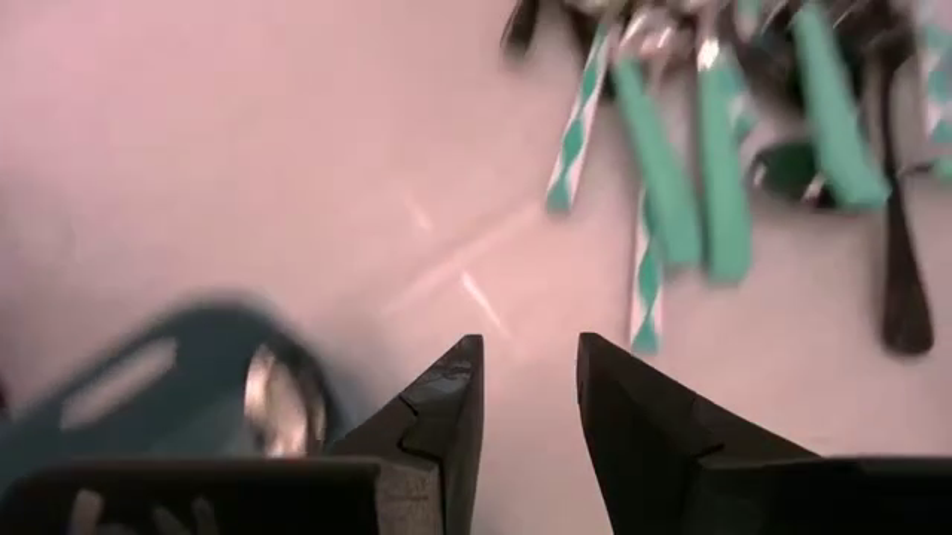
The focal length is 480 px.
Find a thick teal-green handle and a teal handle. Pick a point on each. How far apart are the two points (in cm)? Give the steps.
Thick teal-green handle: pixel (725, 193), depth ≈ 22.7 cm
Teal handle: pixel (665, 180), depth ≈ 22.7 cm
Offset in the image plane ≈ 2.9 cm
Depth offset = 22.7 − 22.7 = 0.0 cm
Total distance = √(offset in the image plane² + depth offset²) = √(2.9² + 0.0²) = 2.9 cm
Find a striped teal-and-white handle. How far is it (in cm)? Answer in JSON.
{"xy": [567, 173], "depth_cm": 24.3}
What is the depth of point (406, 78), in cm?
27.6
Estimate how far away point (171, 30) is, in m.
0.301
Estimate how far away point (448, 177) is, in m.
0.260
